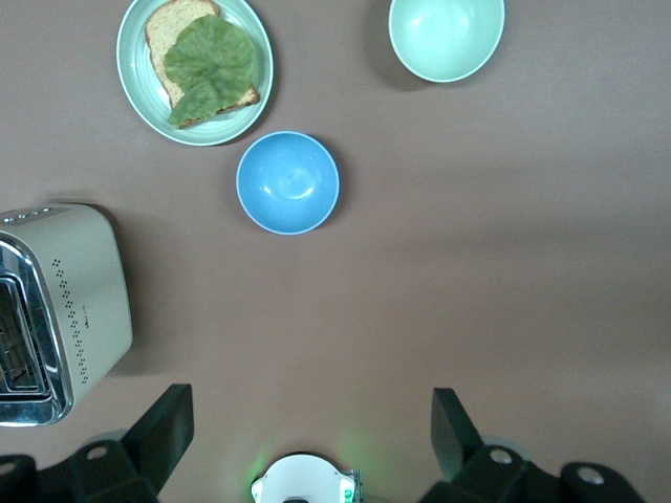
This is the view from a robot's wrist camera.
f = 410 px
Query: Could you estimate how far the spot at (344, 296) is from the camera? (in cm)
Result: 63.7 cm.
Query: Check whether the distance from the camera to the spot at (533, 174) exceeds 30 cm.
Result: Yep.
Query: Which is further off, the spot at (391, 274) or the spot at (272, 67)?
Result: The spot at (391, 274).
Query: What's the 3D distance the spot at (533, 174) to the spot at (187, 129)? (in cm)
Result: 49.0 cm.
